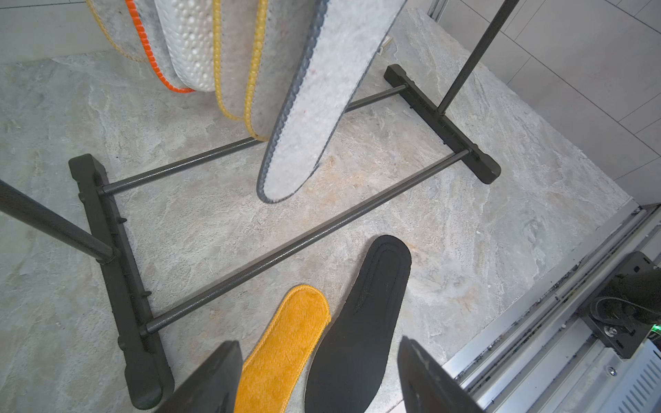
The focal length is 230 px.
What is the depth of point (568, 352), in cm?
31.5
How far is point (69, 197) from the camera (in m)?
0.297
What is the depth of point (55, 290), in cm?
25.4
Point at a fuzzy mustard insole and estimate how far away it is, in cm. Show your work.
Pixel: (274, 364)
Edge pixels: (258, 342), (304, 365)
Span in pixels = √((304 − 258)² + (365 − 342)²) = 51 px
True span ≈ 5.7 cm
Distance = focal length × true span ÷ span in pixels = 230 × 5.7 ÷ 51 = 25.7 cm
